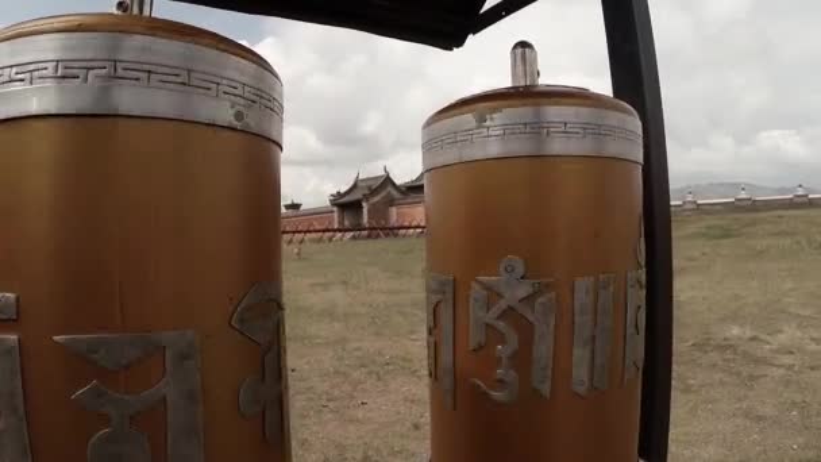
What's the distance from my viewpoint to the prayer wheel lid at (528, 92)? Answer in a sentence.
Relative to the camera, the prayer wheel lid at (528, 92) sits at a depth of 165.0 cm.
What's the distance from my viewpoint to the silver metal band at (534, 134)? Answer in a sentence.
Relative to the camera, the silver metal band at (534, 134) sits at a depth of 163.7 cm.
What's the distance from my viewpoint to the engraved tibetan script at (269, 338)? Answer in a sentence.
Relative to the camera, the engraved tibetan script at (269, 338) sits at a depth of 150.8 cm.
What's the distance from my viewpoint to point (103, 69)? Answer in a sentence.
Relative to the camera, point (103, 69) sits at a depth of 146.1 cm.
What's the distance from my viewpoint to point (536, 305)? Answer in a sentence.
Relative to the camera, point (536, 305) sits at a depth of 163.8 cm.
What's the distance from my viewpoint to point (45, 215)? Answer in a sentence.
Relative to the camera, point (45, 215) sits at a depth of 146.0 cm.
